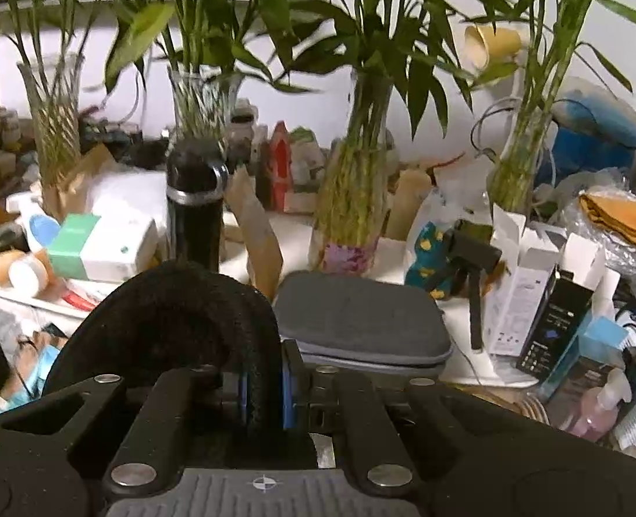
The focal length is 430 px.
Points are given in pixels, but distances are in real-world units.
The distance from pixel x=286, y=216 to pixel x=134, y=14 is 0.533 m.
When pixel x=399, y=189 and pixel x=248, y=58 are compared by camera distance, the farther is pixel x=399, y=189.
Of pixel x=334, y=83 and pixel x=632, y=216, the one sitting further away is pixel x=334, y=83.
Checking pixel x=134, y=14 against pixel x=286, y=216, the farther from the camera turns out to be pixel x=286, y=216.
The z-distance from the camera to pixel x=92, y=104 is 1.058 m.
